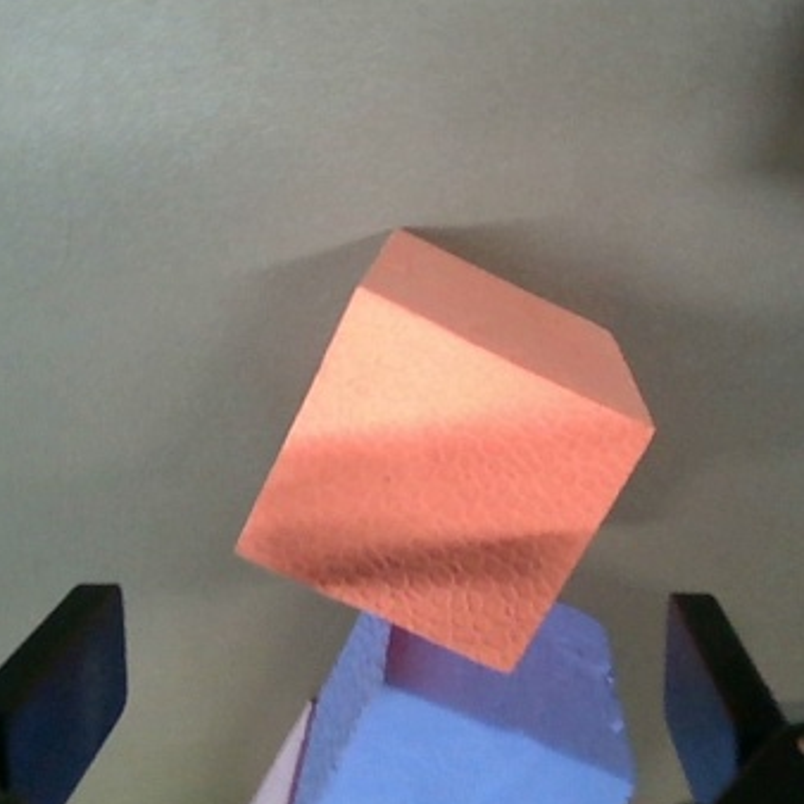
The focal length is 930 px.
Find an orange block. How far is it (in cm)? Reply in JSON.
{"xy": [472, 431], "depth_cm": 16.7}
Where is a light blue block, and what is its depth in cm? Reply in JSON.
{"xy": [438, 752], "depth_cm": 19.0}
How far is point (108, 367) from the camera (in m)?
0.23
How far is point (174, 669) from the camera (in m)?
0.26
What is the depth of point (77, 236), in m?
0.23
